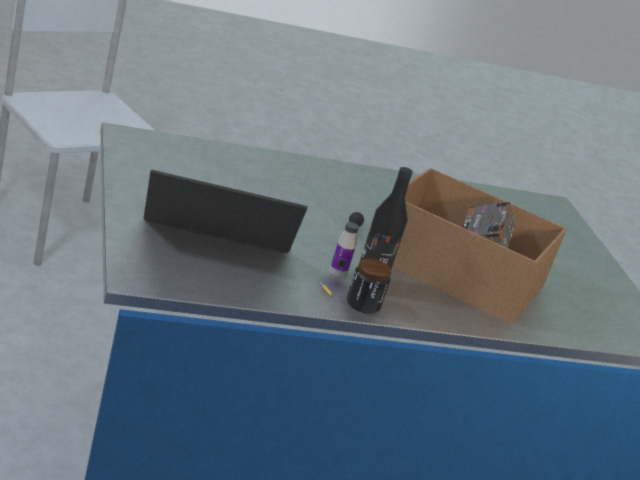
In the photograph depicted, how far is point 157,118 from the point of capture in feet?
16.930

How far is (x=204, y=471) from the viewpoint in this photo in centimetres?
209.6

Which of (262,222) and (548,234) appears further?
(548,234)

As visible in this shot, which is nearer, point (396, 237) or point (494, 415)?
point (494, 415)

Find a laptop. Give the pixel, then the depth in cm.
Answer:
(222, 212), 248.9 cm

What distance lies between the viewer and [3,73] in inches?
203.05

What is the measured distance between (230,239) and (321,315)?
0.327 meters

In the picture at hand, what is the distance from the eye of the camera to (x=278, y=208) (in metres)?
2.437

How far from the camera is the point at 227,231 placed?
2.564 meters

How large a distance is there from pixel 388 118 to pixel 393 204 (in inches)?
139.38

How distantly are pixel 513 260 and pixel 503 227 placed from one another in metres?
0.119

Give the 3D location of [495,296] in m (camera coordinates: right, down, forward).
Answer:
(0.409, 0.132, 2.588)

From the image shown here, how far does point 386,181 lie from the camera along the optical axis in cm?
313.5

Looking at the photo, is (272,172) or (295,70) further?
(295,70)

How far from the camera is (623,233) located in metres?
5.392

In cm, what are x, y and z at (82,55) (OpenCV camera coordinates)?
(-120.1, -93.3, 561.0)

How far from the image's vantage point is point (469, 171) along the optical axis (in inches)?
219.83

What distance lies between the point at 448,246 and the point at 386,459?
2.060 ft
